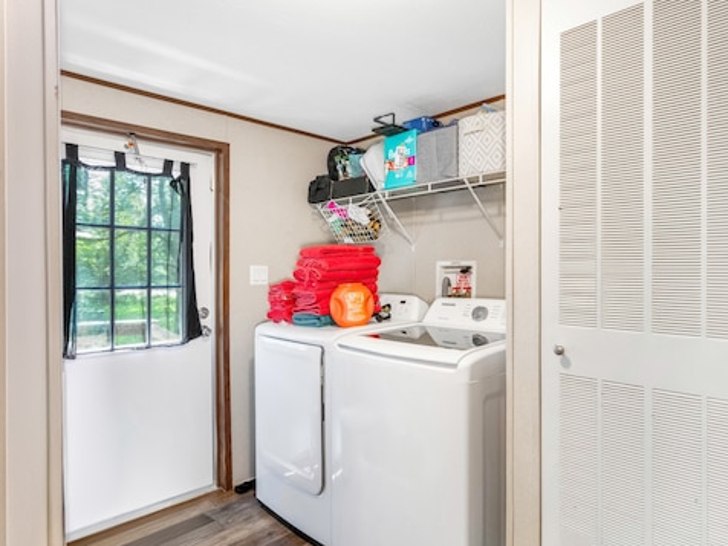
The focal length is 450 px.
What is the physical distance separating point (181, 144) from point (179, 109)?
0.18m

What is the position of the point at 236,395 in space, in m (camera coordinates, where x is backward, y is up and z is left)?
(-2.75, -0.72, 0.74)

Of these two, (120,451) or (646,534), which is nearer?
(646,534)

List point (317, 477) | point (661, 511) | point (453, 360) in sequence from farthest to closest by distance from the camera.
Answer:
1. point (317, 477)
2. point (453, 360)
3. point (661, 511)

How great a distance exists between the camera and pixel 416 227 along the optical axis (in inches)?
107

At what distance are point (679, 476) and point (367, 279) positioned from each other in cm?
186

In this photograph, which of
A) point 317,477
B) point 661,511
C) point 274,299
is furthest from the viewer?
point 274,299

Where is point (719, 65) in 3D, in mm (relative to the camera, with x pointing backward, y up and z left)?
(-941, 463, -791)

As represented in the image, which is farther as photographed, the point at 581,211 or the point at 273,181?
the point at 273,181

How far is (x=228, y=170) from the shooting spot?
2.71 metres

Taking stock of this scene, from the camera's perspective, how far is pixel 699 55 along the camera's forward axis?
0.97 metres

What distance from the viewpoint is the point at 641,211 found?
107 centimetres

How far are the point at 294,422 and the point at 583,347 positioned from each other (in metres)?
1.55

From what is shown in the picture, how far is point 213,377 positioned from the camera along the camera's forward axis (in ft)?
9.02

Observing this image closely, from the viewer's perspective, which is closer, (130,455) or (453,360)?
(453,360)

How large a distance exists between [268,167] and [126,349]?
1.29m

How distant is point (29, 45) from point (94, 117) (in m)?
1.69

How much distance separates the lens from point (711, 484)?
3.11 feet

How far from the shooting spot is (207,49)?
1.93 m

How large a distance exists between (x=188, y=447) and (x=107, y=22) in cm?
211

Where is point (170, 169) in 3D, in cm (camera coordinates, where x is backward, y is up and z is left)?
(-262, 58, 106)

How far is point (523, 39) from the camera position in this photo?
1303 millimetres

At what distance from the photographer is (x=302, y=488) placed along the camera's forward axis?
2.27 m
